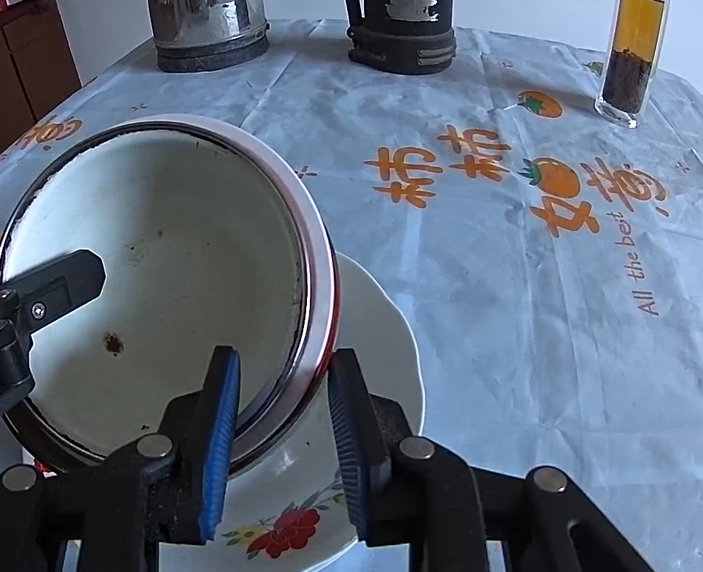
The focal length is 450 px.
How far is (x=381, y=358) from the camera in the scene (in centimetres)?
19.3

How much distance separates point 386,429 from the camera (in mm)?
92

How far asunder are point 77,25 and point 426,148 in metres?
2.38

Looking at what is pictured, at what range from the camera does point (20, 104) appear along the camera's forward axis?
5.357ft

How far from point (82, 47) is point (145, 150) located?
2519mm

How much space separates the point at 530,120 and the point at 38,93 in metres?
2.35

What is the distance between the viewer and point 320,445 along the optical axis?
0.18 m

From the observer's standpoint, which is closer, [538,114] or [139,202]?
[139,202]

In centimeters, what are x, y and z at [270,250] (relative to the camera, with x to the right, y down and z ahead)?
(-2.6, -1.1, 14.3)

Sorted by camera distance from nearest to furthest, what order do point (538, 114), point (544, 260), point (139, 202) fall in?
1. point (139, 202)
2. point (544, 260)
3. point (538, 114)

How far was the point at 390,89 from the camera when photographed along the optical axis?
446 millimetres

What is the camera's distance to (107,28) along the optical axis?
1.76m

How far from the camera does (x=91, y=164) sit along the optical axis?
0.429 feet

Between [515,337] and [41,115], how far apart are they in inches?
96.85

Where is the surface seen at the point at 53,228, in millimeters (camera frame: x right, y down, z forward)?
(-106, -19, 135)

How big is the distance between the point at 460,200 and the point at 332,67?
0.919 feet

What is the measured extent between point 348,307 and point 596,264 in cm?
19.1

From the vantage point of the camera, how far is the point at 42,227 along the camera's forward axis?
0.429 ft

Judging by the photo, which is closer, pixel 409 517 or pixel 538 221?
pixel 409 517

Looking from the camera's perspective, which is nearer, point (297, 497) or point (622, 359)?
point (297, 497)

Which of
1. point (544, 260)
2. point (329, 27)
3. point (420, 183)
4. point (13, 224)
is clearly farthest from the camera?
point (329, 27)

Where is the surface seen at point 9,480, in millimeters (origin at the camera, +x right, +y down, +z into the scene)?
(-59, 38, 58)

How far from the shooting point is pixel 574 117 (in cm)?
43.0
